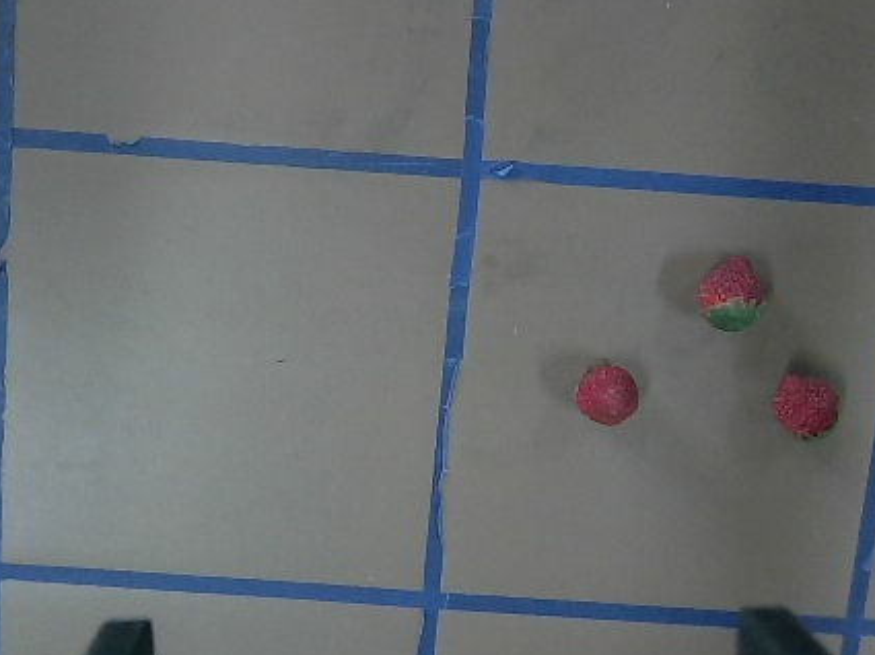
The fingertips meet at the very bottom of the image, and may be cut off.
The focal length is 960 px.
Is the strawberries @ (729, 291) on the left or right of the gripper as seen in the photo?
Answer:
Right
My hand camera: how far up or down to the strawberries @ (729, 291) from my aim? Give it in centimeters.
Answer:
Up: 2.4 cm
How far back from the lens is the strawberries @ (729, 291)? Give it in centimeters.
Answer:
48.0 cm
